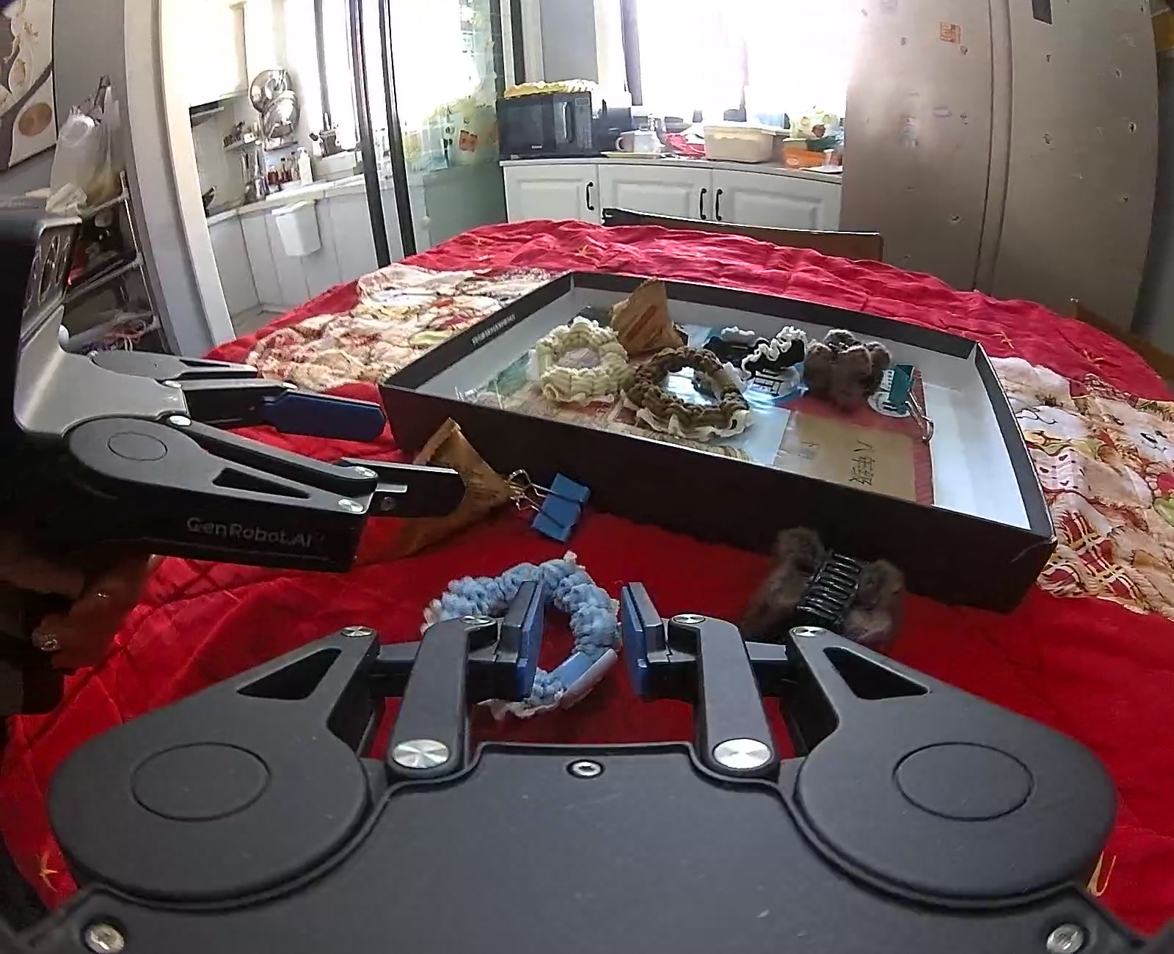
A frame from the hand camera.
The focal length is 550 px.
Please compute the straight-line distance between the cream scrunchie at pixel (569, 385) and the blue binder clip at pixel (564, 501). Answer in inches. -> The actual distance between the cream scrunchie at pixel (569, 385) and the blue binder clip at pixel (564, 501) is close to 3.6 inches.
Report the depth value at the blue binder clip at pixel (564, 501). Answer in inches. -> In this image, the depth of the blue binder clip at pixel (564, 501) is roughly 9.2 inches.
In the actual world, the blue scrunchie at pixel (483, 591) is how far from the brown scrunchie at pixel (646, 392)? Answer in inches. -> The real-world distance between the blue scrunchie at pixel (483, 591) and the brown scrunchie at pixel (646, 392) is approximately 6.6 inches.
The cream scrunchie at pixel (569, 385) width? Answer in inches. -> The breadth of the cream scrunchie at pixel (569, 385) is about 2.2 inches.
